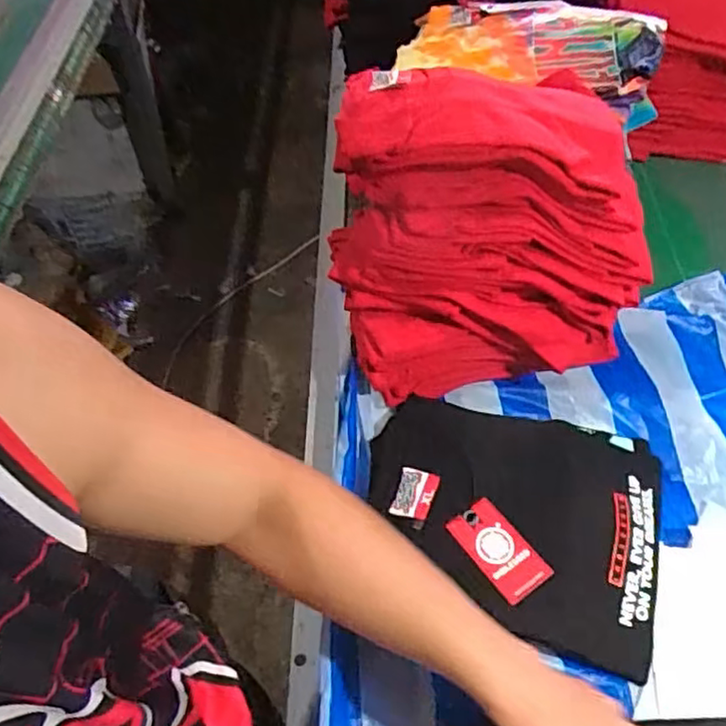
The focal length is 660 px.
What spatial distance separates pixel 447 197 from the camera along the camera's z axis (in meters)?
0.638

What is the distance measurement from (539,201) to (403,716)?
1.558ft

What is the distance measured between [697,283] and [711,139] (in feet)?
1.134

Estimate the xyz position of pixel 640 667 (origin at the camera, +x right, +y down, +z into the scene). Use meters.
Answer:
(0.237, 0.260, 0.564)

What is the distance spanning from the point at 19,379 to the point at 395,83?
0.497 meters

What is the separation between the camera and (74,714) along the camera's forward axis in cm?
28.7

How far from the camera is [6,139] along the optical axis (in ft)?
3.411

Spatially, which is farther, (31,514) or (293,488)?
(293,488)

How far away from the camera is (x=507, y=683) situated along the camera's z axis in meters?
0.430

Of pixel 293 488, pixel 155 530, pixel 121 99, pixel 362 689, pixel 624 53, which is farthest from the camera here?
pixel 121 99

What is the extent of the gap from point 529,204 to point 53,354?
1.572ft

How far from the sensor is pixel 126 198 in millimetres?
2234

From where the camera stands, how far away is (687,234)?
3.254ft

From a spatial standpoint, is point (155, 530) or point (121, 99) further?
point (121, 99)

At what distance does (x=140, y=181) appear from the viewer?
222.2 cm

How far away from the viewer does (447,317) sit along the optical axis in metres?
0.685

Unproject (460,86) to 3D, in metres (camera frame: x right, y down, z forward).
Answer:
(0.093, -0.265, 0.636)

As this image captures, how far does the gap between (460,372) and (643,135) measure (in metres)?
0.556

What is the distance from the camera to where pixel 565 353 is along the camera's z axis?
0.712m

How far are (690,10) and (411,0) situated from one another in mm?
407

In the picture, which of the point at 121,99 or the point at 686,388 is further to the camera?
the point at 121,99

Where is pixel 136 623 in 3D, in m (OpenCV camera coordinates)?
(-0.182, 0.210, 0.532)

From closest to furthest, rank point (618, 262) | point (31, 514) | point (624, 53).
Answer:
point (31, 514), point (618, 262), point (624, 53)
